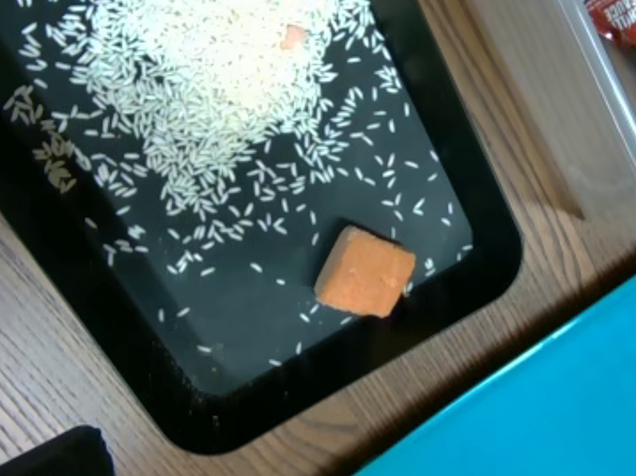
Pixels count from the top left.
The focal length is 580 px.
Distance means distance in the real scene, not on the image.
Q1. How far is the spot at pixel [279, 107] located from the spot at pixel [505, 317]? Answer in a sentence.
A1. Measured point to point, the spot at pixel [279, 107] and the spot at pixel [505, 317] are 0.167 metres apart.

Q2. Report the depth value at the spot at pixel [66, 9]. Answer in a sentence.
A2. The picture puts the spot at pixel [66, 9] at a depth of 0.261 metres.

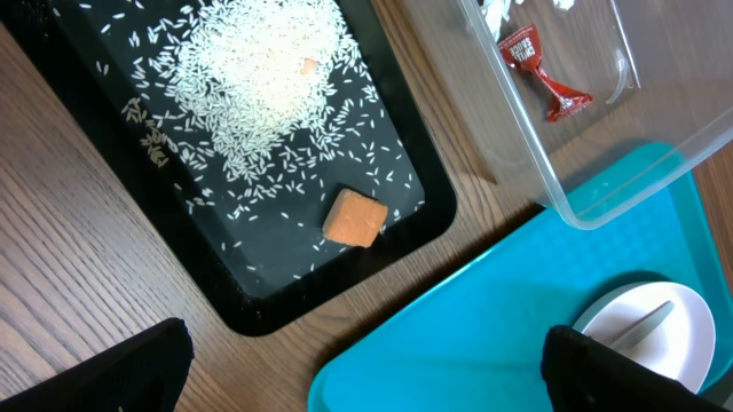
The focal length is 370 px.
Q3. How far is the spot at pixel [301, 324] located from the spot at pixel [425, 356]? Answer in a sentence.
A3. Measured point to point, the spot at pixel [301, 324] and the spot at pixel [425, 356] are 0.119 metres apart.

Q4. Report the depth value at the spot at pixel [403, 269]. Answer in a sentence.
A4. The picture puts the spot at pixel [403, 269] at a depth of 0.320 metres.

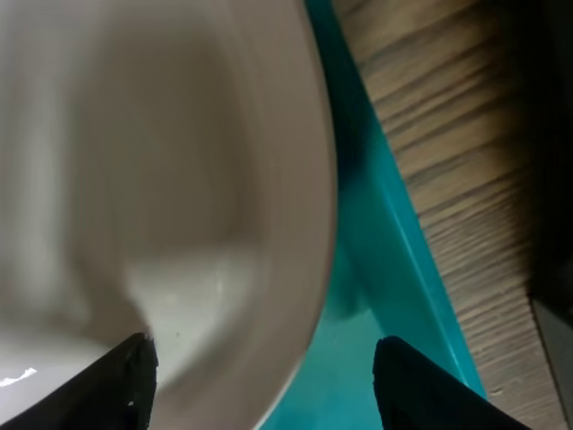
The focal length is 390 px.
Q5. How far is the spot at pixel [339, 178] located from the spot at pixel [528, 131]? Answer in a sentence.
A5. Measured point to point, the spot at pixel [339, 178] and the spot at pixel [528, 131] are 0.050 metres apart.

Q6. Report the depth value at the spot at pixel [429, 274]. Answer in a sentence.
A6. The picture puts the spot at pixel [429, 274] at a depth of 0.090 metres.

